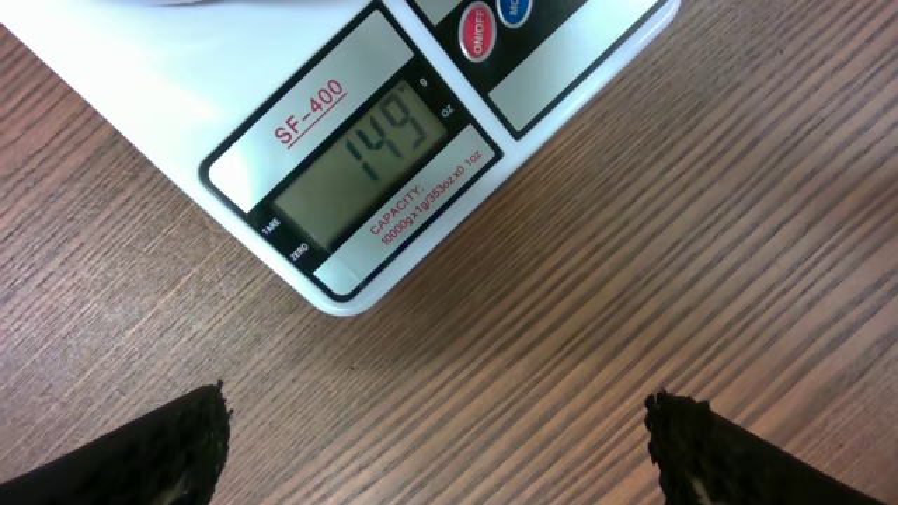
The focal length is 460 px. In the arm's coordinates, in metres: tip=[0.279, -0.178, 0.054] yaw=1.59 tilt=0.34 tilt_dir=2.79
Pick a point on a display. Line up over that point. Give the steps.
Display: pixel (390, 138)
Spot straight below the gripper: (424, 321)
Offset right in the picture ≈ -0.012 m
Offset up in the picture ≈ 0.060 m
Picture right, in the arm's axes = (cos(yaw), sin(yaw)) = (cos(1.59), sin(1.59)) = (-0.019, 1.000)
Picture up, in the arm's axes = (-sin(yaw), cos(yaw)) = (-1.000, -0.019)
Move = offset right * picture right + offset up * picture up = -0.012 * (-0.019, 1.000) + 0.060 * (-1.000, -0.019) = (-0.060, -0.013) m
Goal = tip + move = (0.279, -0.178) + (-0.060, -0.013) = (0.219, -0.191) m
Distance to move = sqrt((-0.060)^2 + (-0.013)^2) = 0.061 m
Lined up to begin with (within 0.02 m)? 0.061 >= 0.02, so no
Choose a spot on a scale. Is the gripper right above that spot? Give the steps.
Scale: pixel (338, 117)
Spot straight below the gripper: (424, 321)
Offset right in the picture ≈ -0.026 m
Offset up in the picture ≈ 0.066 m
Picture right, in the arm's axes = (cos(yaw), sin(yaw)) = (cos(1.59), sin(1.59)) = (-0.019, 1.000)
Picture up, in the arm's axes = (-sin(yaw), cos(yaw)) = (-1.000, -0.019)
Move = offset right * picture right + offset up * picture up = -0.026 * (-0.019, 1.000) + 0.066 * (-1.000, -0.019) = (-0.066, -0.027) m
Goal = tip + move = (0.279, -0.178) + (-0.066, -0.027) = (0.213, -0.205) m
Distance to move = sqrt((-0.066)^2 + (-0.027)^2) = 0.071 m
Lined up (within 0.02 m)? 0.071 >= 0.02, so no
